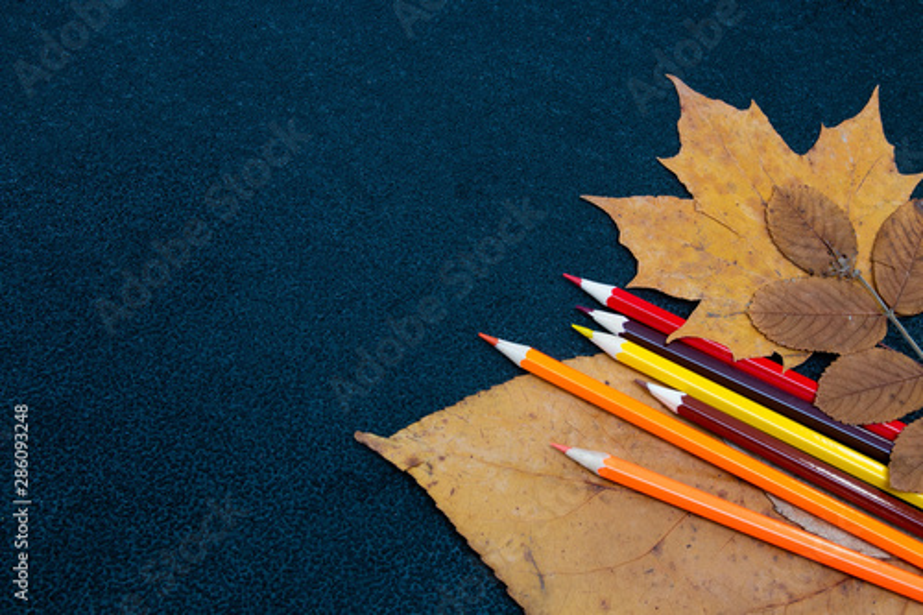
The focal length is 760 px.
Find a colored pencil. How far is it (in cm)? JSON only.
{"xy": [713, 348], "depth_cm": 26.5}
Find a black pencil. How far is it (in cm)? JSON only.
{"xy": [744, 385], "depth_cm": 26.1}
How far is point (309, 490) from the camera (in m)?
0.254
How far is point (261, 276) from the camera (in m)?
0.279
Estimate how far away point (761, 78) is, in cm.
32.1
